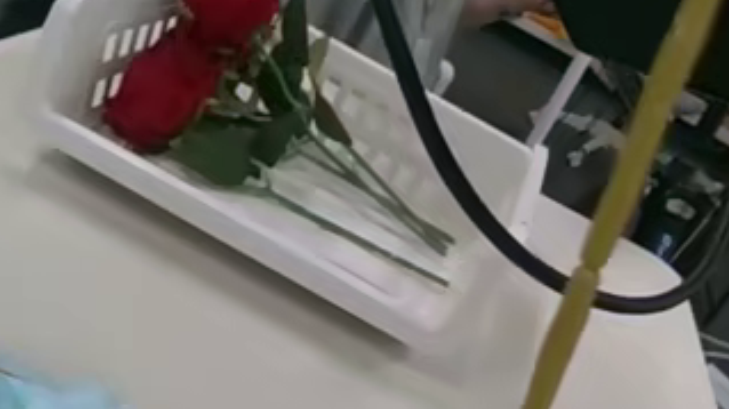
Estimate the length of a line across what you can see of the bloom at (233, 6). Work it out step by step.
Real size ≈ 7.4 cm
Opposite edges: (186, 6), (277, 6)
Apparent size = 277 - 186 = 91 px
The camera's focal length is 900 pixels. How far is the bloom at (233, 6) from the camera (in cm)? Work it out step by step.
Depth = focal length × real size / apparent size = 900 × 7.4 / 91 = 73.2 cm
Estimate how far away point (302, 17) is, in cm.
75.3
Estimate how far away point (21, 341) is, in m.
0.486
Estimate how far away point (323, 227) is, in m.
0.738
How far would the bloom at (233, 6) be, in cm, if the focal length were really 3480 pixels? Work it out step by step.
Depth = focal length × real size / apparent size = 3480 × 7.4 / 91 = 283.0 cm
